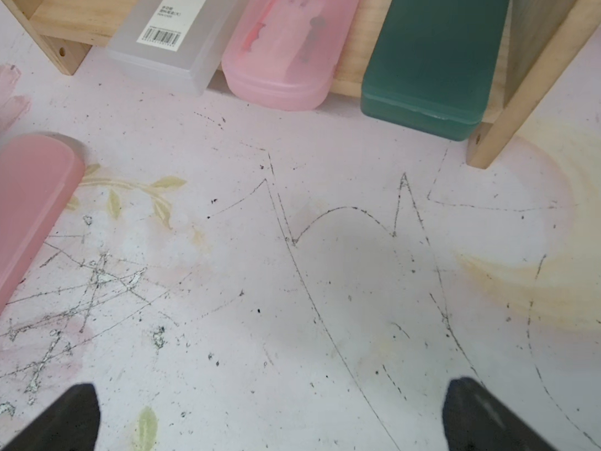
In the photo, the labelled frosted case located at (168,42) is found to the left of the gripper.
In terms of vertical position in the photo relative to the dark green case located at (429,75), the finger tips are further down.
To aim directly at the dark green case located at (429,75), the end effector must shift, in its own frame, up.
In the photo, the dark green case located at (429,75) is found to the right of the gripper.
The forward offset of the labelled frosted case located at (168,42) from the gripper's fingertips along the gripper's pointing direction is 199 millimeters.
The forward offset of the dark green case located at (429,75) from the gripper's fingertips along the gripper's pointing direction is 158 millimeters.
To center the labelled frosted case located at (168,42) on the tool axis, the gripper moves 68 millimeters to the left and 58 millimeters up.
